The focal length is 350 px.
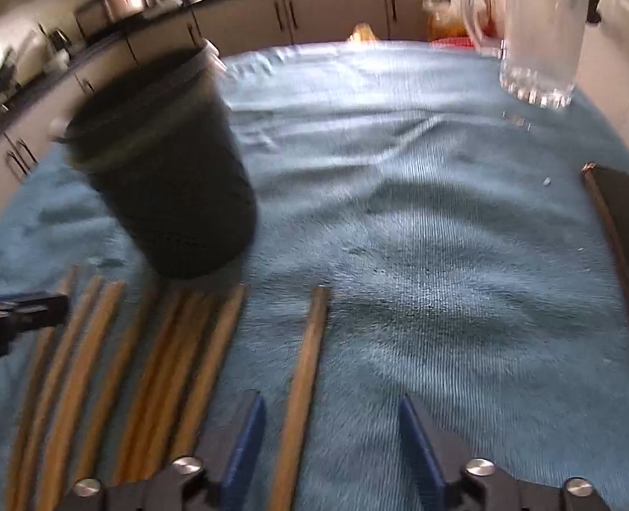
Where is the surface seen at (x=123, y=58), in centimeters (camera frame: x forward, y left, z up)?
(121.3, 85.1, 91.5)

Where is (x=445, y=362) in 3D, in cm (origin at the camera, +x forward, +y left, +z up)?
(13.0, -5.3, -4.2)

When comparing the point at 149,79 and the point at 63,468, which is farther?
the point at 149,79

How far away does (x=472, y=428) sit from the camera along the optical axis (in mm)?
110

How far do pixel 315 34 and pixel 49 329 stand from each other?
4.466 ft

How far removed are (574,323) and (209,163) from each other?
182 millimetres

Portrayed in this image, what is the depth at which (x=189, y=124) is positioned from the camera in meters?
0.127

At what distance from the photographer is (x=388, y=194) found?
19.6 cm

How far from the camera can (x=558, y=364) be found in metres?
0.118

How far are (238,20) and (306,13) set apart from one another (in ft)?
0.889

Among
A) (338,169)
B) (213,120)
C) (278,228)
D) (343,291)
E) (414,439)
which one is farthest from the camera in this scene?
(338,169)

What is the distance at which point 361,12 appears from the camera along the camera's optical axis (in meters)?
1.073

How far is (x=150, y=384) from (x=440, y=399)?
5.00 inches

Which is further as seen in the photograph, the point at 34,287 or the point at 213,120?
the point at 34,287

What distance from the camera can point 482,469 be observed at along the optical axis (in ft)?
0.219

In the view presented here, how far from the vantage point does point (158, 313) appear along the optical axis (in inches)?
6.72

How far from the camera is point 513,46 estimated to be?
25.5cm

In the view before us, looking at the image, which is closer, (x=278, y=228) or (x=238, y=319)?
(x=238, y=319)

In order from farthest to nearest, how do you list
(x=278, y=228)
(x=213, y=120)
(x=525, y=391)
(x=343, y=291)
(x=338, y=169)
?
(x=338, y=169) > (x=278, y=228) > (x=343, y=291) > (x=213, y=120) > (x=525, y=391)

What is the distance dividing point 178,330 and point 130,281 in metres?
0.060

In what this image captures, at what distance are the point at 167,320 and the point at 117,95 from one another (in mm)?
126

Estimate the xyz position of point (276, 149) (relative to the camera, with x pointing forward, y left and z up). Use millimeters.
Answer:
(246, 28, 78)

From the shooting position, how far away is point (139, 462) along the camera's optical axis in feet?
0.377
